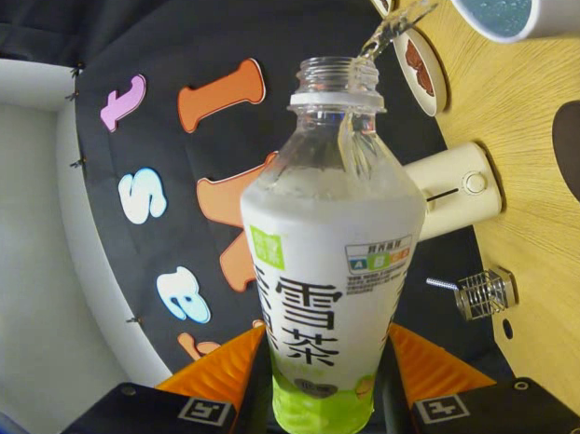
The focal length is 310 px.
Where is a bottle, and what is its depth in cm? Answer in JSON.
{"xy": [332, 243], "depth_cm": 7.6}
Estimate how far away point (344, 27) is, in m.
0.648
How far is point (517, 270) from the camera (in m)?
0.435
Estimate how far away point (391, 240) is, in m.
0.079
